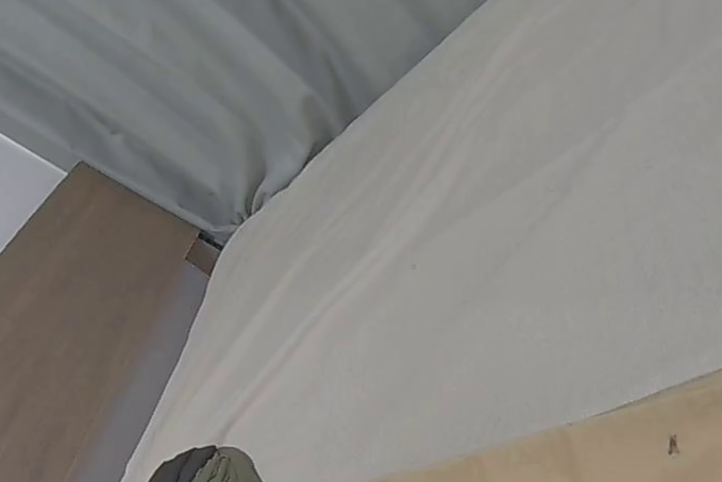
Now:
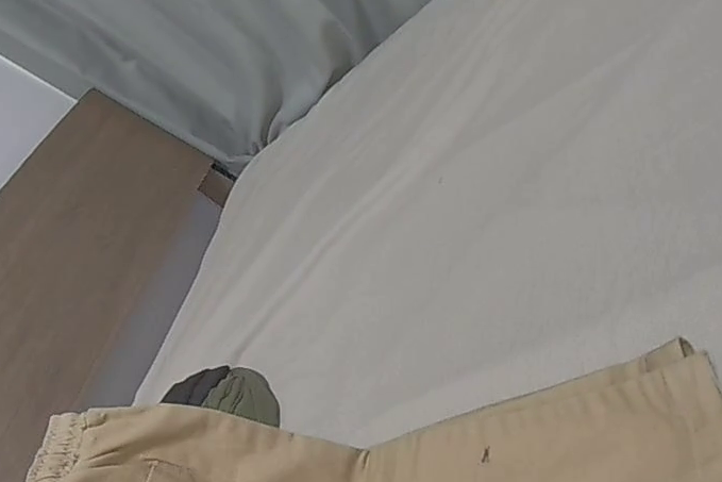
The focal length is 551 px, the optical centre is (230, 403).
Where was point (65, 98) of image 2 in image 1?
[55, 171]
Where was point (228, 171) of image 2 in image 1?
[214, 241]
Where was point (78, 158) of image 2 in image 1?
[67, 231]
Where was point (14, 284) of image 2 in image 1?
[6, 358]
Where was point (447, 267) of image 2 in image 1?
[422, 355]
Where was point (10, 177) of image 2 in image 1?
[1, 250]
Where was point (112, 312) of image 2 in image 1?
[102, 383]
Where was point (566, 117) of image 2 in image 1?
[533, 204]
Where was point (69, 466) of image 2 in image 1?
moved
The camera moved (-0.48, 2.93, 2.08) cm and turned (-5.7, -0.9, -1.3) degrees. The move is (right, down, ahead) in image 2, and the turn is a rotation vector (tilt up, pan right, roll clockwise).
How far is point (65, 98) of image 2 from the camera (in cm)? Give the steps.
Same point in image 1: (55, 171)
Lens distortion: too large to triangulate
Depth ≈ 134.2 cm
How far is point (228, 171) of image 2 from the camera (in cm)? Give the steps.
Same point in image 1: (214, 241)
Lens distortion: too large to triangulate
Depth ≈ 145.6 cm
